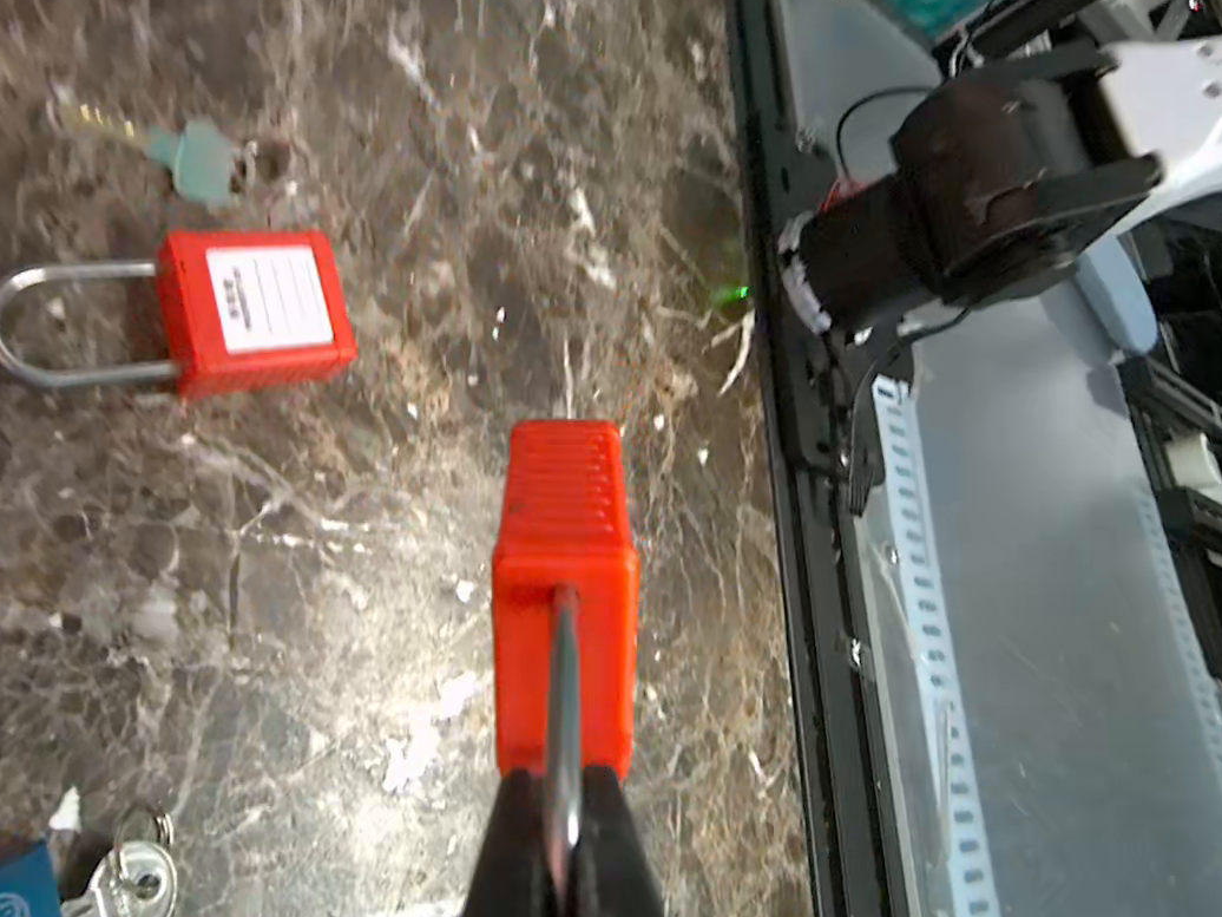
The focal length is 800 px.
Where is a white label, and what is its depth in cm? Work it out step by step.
Position in the image: (267, 279)
Endpoints: (217, 303), (322, 289)
Apparent size = sqrt((322 - 217)^2 + (303 - 289)^2) = 106 px
Physical size ≈ 2.8 cm
Depth = focal length * physical size / apparent size = 800 * 2.8 / 106 = 21.1 cm
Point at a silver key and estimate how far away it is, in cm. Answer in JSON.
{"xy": [125, 908], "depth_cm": 17.0}
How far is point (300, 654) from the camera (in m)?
0.213
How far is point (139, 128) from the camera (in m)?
0.233
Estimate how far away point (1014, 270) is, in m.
0.325
